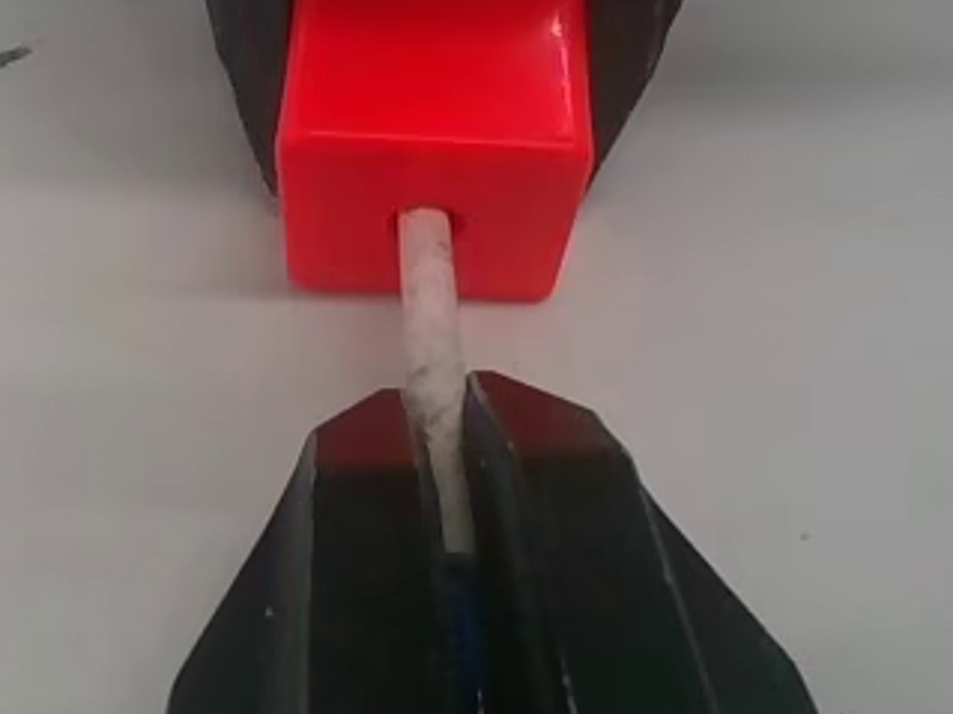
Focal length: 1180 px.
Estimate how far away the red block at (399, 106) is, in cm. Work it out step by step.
Actual span ≈ 2.8 cm
Edges: (286, 102), (590, 114)
Apparent span = √((590 − 286)² + (114 − 102)²) = 304 px
Depth = focal length × actual span ÷ apparent span = 1180 × 2.8 ÷ 304 = 10.9 cm
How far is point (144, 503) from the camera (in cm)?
11.6
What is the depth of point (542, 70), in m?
0.109
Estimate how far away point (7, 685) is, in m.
0.108
